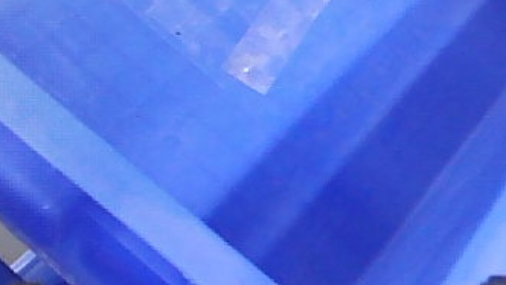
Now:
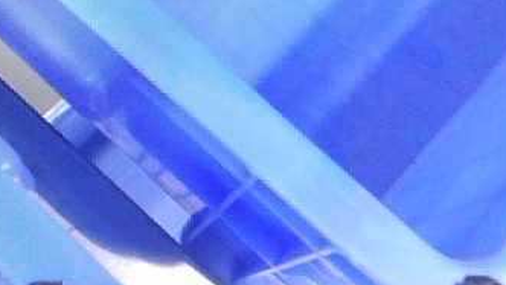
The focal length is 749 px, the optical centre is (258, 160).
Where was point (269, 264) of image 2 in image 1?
out of view
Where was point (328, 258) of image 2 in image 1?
out of view
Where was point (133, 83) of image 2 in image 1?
[85, 209]
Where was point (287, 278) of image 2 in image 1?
out of view
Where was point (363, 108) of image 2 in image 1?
[299, 244]
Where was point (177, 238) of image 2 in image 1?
out of view
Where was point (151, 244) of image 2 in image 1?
out of view
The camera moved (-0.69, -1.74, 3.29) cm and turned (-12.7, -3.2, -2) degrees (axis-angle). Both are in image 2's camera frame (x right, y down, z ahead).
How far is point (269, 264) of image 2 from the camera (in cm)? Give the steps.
Match in image 1: out of view, so can't triangulate
Depth ≈ 26.0 cm
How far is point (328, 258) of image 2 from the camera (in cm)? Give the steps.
Match in image 1: out of view, so can't triangulate
Depth ≈ 20.3 cm
